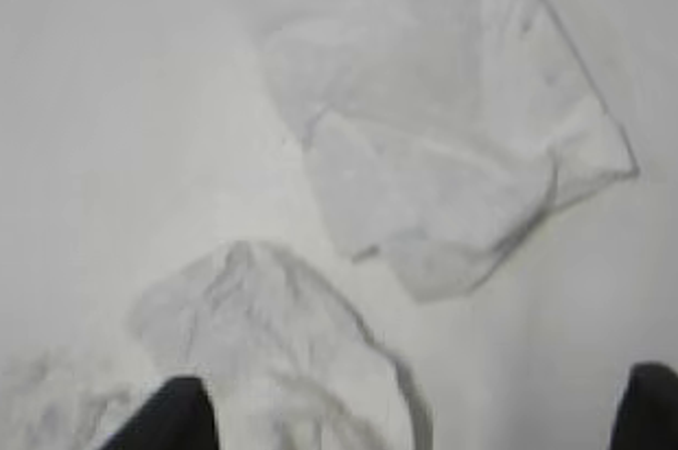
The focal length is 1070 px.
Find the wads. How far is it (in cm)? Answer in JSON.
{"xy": [403, 169], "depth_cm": 25.8}
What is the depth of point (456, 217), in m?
0.26
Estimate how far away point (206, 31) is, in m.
0.27
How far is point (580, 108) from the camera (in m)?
0.26
